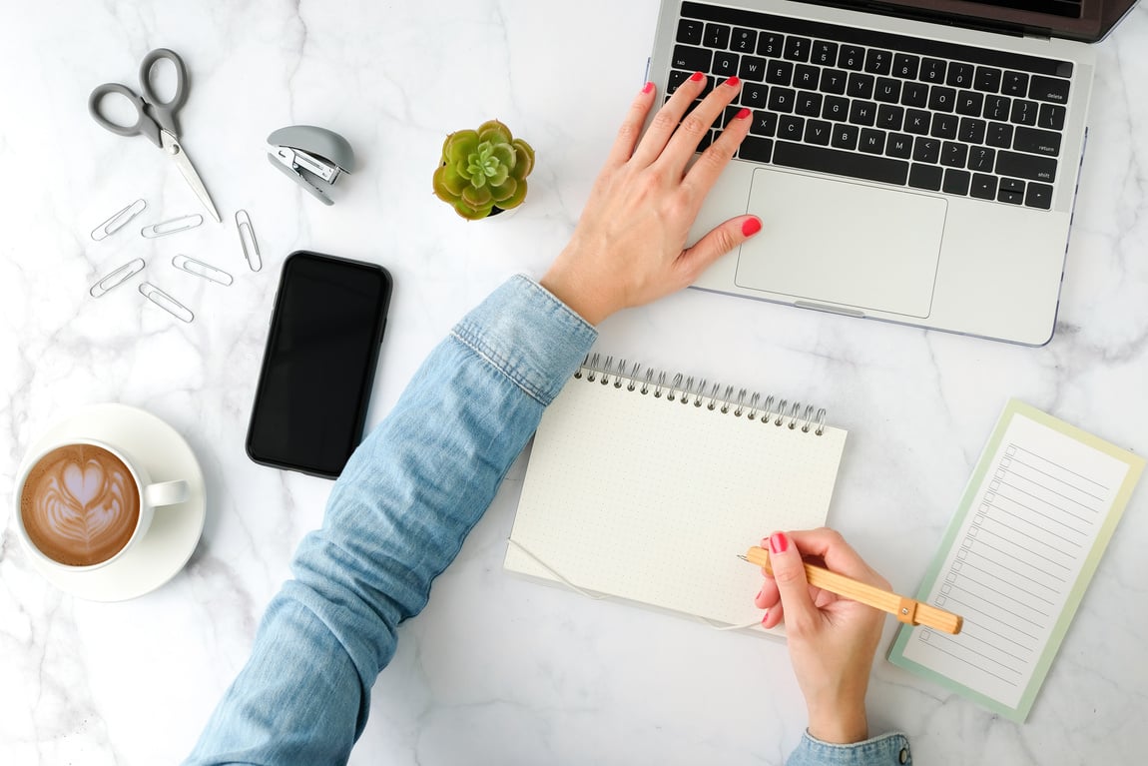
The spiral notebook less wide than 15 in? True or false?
true
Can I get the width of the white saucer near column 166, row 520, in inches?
5.0 in
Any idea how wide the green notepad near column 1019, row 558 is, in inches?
3.9 in
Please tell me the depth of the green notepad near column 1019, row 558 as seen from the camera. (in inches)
31.6 in
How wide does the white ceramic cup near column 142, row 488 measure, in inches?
3.2 in
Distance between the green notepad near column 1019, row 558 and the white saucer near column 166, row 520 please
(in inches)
22.7 in
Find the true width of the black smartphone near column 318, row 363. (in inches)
3.0 in
